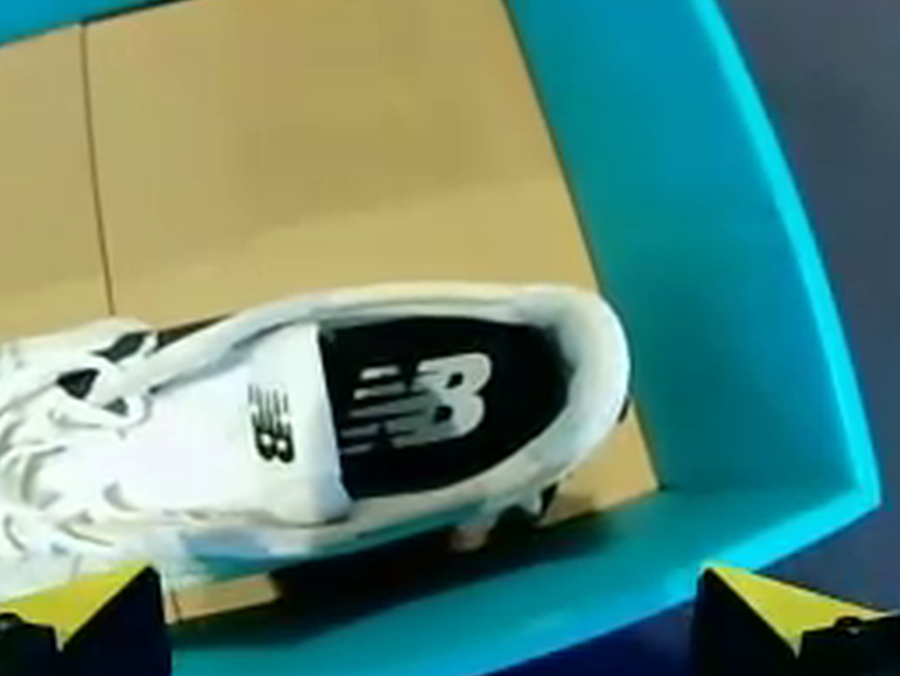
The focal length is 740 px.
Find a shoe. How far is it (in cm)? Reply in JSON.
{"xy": [355, 418], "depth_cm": 25.5}
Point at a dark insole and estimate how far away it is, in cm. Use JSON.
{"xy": [432, 394], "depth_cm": 25.8}
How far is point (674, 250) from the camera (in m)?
0.256
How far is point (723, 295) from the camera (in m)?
0.230
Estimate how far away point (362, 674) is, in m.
0.152
